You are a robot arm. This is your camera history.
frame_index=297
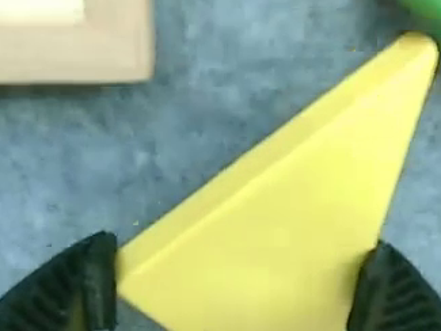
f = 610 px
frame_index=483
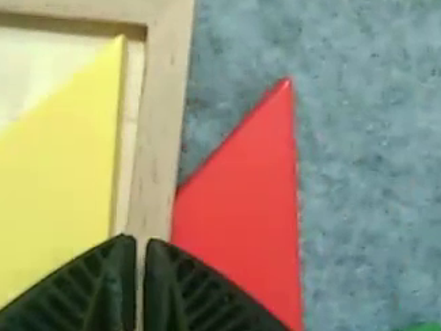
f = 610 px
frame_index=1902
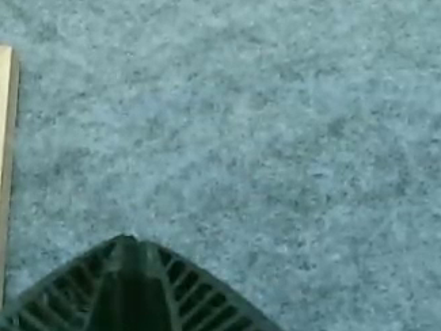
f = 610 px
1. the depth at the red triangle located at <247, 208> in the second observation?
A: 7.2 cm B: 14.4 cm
B
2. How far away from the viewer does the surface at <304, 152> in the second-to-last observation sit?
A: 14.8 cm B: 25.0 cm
A
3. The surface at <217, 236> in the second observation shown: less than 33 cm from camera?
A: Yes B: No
A
